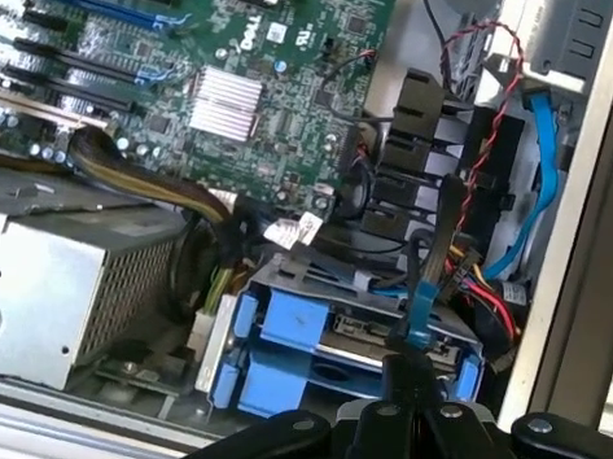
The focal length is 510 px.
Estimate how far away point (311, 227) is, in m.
0.312
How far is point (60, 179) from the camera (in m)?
0.335
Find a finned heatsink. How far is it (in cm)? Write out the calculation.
Pixel: (227, 104)
Edges: (216, 133), (232, 73)
Apparent span = √((232 - 216)² + (133 - 73)²) = 62 px
Physical span ≈ 4.4 cm
Depth = focal length · physical span / apparent span = 510 · 4.4 / 62 = 36.2 cm
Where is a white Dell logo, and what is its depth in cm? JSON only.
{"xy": [254, 31], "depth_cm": 37.0}
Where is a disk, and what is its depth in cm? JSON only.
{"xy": [297, 326], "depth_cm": 23.0}
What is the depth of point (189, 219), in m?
0.308
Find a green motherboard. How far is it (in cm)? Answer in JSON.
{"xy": [320, 57], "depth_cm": 36.8}
